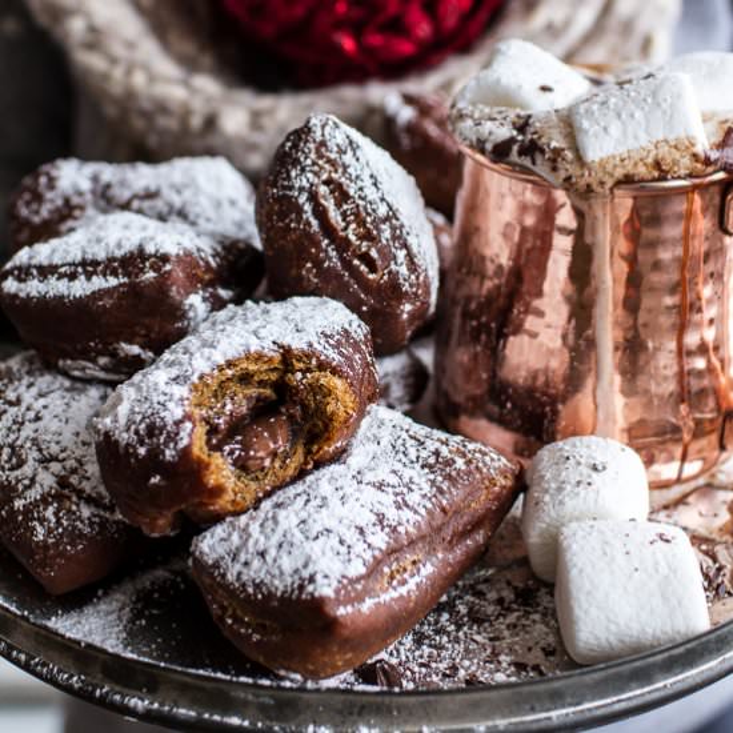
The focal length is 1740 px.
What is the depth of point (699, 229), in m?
0.338
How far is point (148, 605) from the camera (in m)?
0.327
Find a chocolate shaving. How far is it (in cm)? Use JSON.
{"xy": [380, 675], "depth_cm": 30.6}
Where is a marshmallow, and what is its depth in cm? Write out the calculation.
Position in the image: (627, 589)
Edges: (555, 593), (701, 584)
Apparent size = √((701 − 555)² + (593 − 584)²) = 146 px
Actual size ≈ 2.6 cm
Distance from the camera = focal length × actual size ÷ apparent size = 1740 × 2.6 ÷ 146 = 31.0 cm
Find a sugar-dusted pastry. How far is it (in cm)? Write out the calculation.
Position in the image: (353, 545)
Edges: (223, 631), (500, 457)
Apparent size = √((500 − 223)² + (631 − 457)²) = 327 px
Actual size ≈ 5.7 cm
Distance from the camera = focal length × actual size ÷ apparent size = 1740 × 5.7 ÷ 327 = 30.3 cm
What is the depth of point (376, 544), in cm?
30.1
